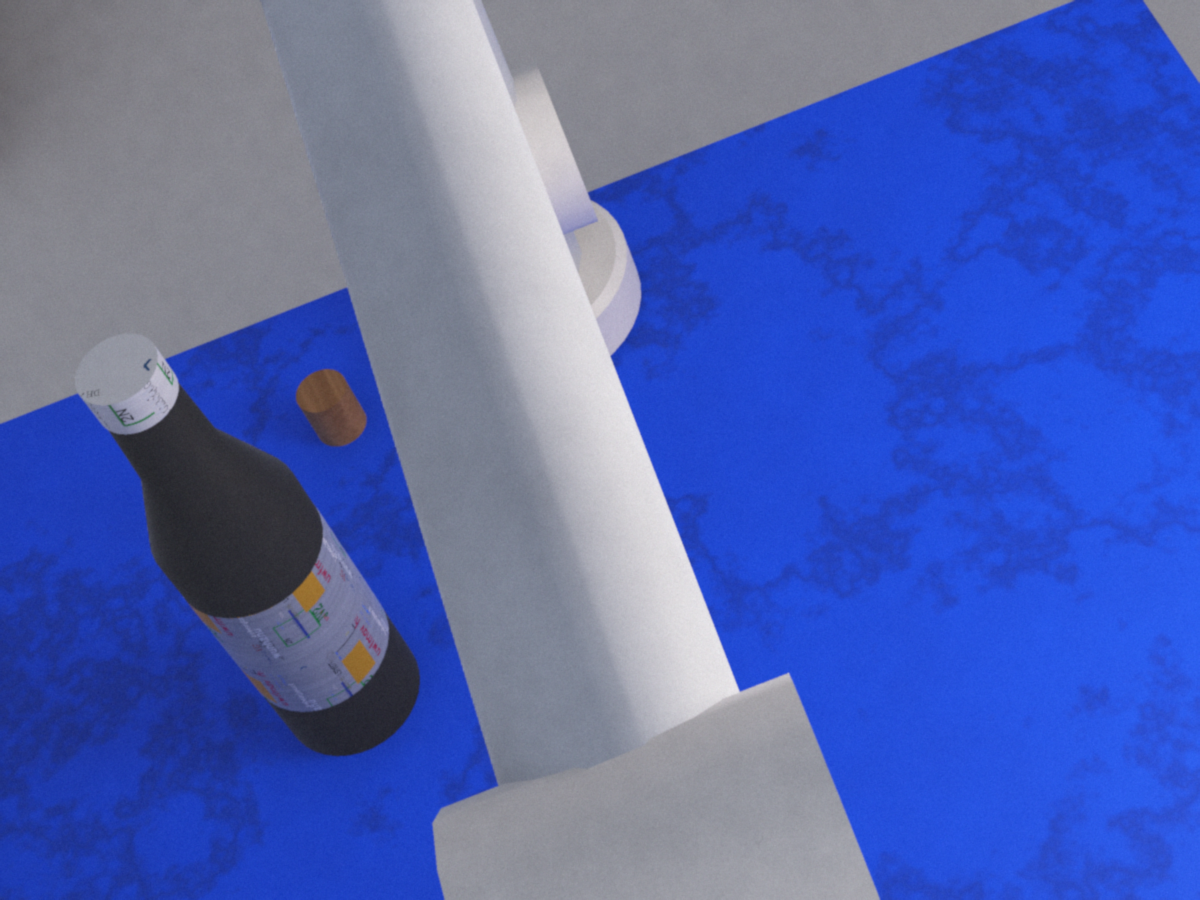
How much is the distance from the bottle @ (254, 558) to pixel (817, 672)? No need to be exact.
roughly 23 centimeters
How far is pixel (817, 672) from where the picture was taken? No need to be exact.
Roughly 84 centimeters.
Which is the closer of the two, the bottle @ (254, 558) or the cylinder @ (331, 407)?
It's the bottle.
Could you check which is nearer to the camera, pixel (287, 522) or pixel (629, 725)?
Pixel (629, 725) sits closer.
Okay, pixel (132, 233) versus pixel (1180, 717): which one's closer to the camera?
pixel (1180, 717)
